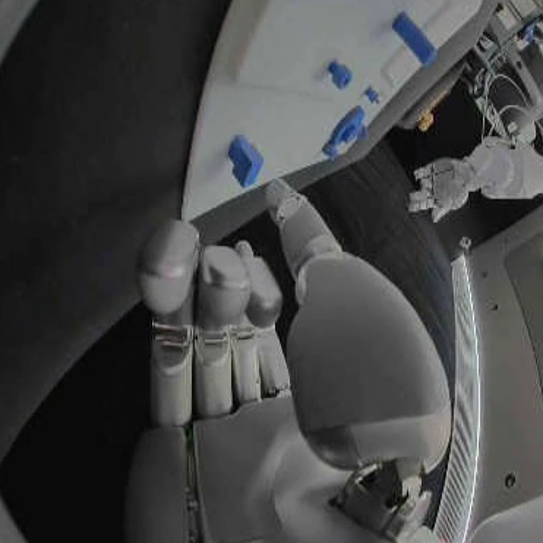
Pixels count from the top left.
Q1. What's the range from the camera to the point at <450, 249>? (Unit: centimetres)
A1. Somewhere near 207.9cm.

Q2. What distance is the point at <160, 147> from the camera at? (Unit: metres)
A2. The point at <160, 147> sits about 0.096m away.

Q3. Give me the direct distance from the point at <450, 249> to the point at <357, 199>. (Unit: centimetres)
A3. About 227.6cm.

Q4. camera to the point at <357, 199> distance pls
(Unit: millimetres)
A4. Maybe 1046mm.

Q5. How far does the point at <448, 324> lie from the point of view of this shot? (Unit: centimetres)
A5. About 124.2cm from the camera.

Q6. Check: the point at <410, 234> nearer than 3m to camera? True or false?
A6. True

